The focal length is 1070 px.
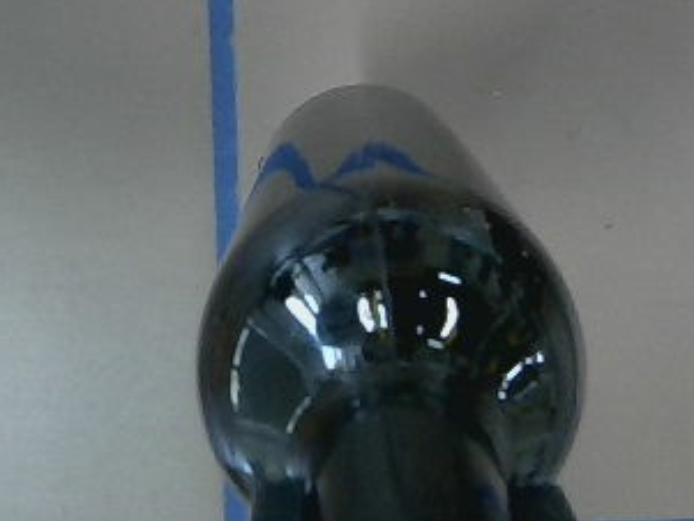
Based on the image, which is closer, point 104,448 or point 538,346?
point 538,346

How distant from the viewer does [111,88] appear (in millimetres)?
413

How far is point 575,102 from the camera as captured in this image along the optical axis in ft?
1.37

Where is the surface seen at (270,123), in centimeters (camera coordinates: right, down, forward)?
(-3.0, -5.4, 41.7)

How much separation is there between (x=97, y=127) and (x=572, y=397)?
27.3cm

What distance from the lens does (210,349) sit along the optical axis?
193 mm

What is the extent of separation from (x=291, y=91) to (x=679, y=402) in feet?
0.67

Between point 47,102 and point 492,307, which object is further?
point 47,102

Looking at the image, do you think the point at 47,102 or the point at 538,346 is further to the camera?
the point at 47,102

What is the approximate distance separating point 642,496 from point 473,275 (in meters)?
0.31

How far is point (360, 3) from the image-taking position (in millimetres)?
408

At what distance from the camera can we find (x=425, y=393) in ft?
0.54

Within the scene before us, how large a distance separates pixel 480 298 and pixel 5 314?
0.983 ft

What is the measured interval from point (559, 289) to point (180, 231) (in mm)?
252

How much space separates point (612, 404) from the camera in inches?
17.62

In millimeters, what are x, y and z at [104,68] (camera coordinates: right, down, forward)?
(-95, -75, 411)

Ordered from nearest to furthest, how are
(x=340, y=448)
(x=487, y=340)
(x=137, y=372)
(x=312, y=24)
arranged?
(x=340, y=448), (x=487, y=340), (x=312, y=24), (x=137, y=372)

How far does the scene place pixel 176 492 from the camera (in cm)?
45.3

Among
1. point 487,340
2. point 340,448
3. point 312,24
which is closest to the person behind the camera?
point 340,448

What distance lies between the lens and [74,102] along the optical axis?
41.4 cm

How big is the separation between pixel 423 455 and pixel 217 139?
11.34 inches

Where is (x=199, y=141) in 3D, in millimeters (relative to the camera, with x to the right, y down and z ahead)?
(-58, -47, 419)

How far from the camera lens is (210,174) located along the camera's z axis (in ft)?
1.38
